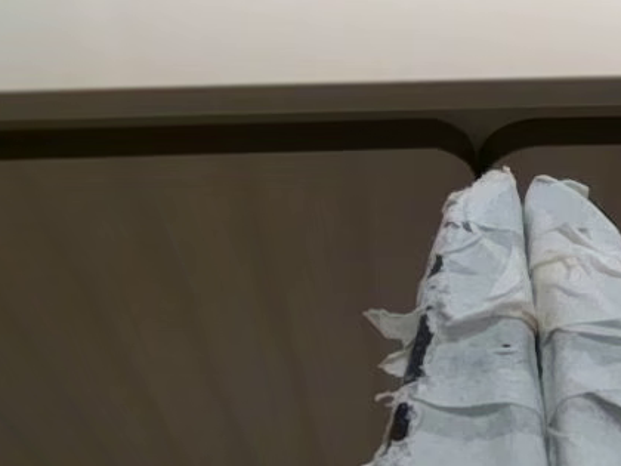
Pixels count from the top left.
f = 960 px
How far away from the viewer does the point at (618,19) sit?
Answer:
0.368 m.
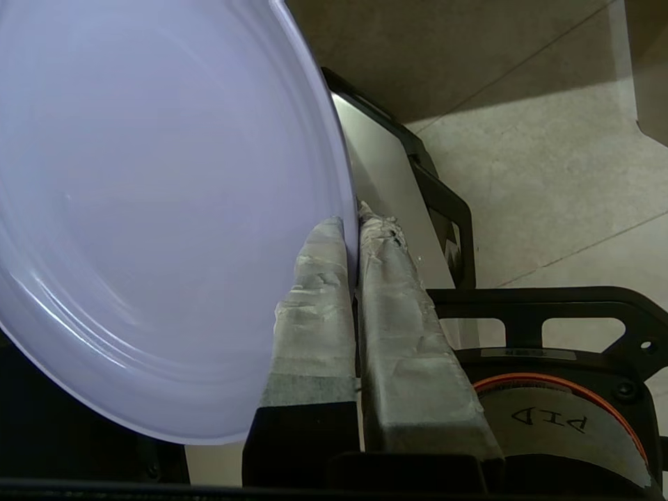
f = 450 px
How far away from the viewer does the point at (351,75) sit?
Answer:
0.802 m.
